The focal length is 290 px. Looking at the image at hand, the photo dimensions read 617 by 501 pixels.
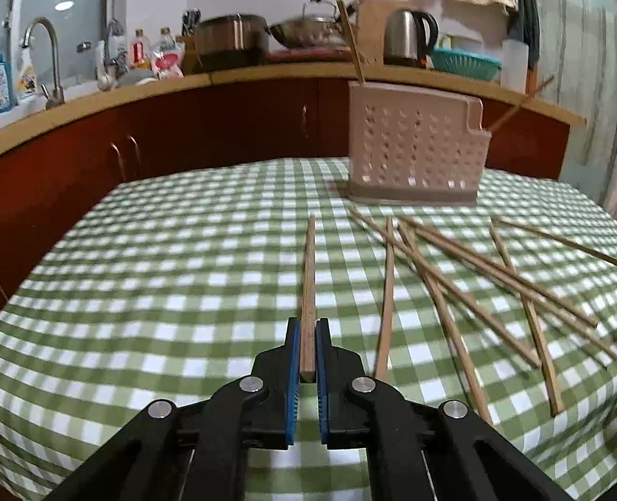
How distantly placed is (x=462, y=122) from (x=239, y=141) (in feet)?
2.479

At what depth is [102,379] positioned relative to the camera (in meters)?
0.147

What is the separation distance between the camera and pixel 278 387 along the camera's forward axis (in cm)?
7.6

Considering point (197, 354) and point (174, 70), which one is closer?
point (197, 354)

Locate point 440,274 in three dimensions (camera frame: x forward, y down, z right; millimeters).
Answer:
(223, 19, 108)

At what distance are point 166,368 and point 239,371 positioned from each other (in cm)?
4.9

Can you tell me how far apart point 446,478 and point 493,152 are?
0.839 m

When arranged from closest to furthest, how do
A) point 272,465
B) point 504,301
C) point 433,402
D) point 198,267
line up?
point 272,465 < point 433,402 < point 504,301 < point 198,267

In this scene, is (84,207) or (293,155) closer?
(84,207)

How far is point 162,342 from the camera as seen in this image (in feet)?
0.589

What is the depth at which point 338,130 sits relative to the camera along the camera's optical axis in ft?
2.551

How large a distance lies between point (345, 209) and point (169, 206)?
237mm

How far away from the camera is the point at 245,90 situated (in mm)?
790

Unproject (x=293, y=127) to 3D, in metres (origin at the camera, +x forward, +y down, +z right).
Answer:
(0.815, -0.363, -0.046)

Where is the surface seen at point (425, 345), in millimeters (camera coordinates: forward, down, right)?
(180, 64, 79)

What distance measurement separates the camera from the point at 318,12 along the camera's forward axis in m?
0.727

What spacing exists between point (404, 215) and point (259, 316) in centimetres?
21.9

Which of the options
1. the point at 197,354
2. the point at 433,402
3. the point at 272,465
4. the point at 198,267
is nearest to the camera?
the point at 272,465

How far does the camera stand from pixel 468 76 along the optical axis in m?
0.792

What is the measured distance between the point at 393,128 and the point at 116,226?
0.368 metres

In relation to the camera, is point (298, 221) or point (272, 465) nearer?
point (272, 465)

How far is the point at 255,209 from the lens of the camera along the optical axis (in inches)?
13.75

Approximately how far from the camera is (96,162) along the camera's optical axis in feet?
1.627
